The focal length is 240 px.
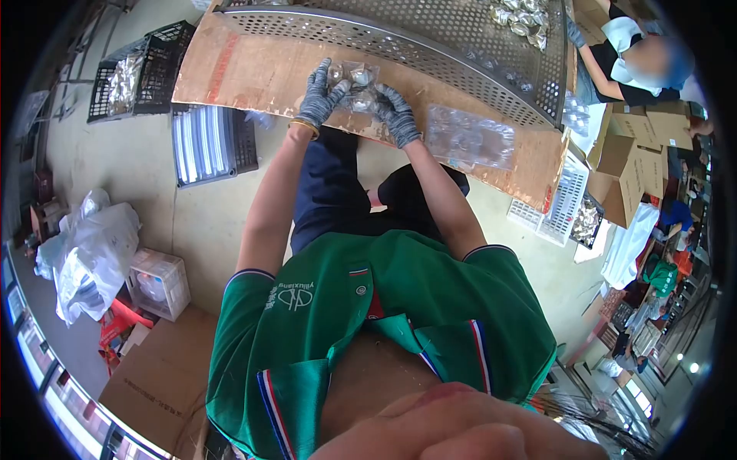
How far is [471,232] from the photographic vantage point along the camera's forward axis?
15.36 inches

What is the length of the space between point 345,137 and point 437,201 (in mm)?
245

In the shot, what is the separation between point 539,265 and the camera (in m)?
1.385

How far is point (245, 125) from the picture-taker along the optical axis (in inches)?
32.35

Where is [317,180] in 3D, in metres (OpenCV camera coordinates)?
(-0.102, -0.112, 0.482)

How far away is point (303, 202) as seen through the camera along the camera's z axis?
0.486 metres

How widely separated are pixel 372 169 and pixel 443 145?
1.677ft

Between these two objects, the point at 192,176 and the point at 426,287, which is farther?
the point at 192,176

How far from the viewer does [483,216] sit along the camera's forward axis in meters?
1.234

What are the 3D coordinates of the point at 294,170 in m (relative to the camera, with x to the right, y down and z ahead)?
(-0.117, -0.103, 0.363)

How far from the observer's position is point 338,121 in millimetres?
472

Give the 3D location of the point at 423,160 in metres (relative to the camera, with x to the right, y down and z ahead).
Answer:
(0.109, -0.141, 0.427)

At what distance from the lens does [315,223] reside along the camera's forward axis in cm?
47.1

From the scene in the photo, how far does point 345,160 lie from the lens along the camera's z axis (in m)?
0.498

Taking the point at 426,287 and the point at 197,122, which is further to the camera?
the point at 197,122

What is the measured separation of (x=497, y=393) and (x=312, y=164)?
1.635 ft

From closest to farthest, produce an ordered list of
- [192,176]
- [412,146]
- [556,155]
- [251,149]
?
1. [412,146]
2. [556,155]
3. [192,176]
4. [251,149]

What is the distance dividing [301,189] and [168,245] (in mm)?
1167

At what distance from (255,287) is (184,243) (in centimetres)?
121.2

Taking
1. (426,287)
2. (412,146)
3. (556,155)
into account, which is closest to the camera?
(426,287)

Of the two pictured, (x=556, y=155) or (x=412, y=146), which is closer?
(x=412, y=146)

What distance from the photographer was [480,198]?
3.935 ft

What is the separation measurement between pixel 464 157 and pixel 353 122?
269mm
